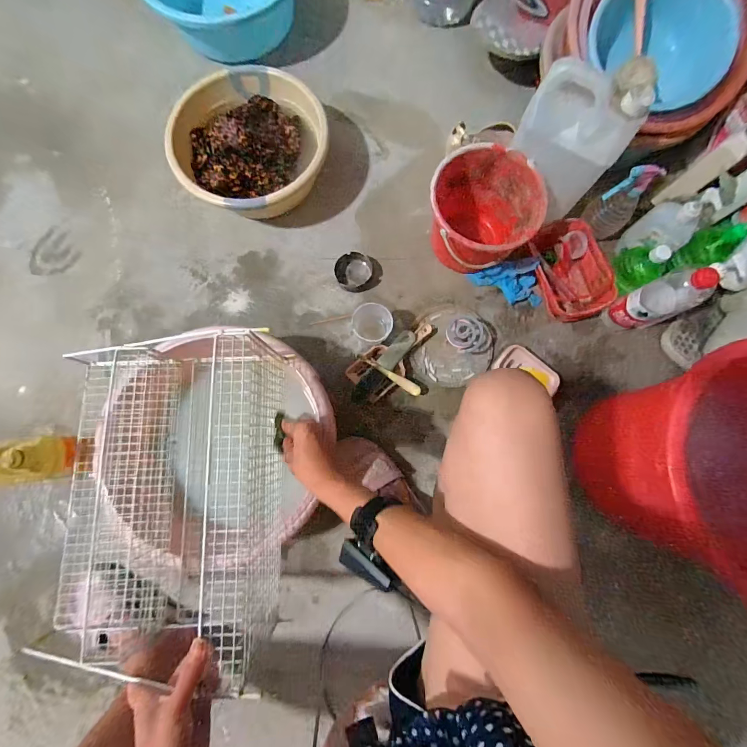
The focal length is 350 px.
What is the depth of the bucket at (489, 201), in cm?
68.7
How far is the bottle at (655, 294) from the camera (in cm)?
64.6
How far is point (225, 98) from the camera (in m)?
0.679
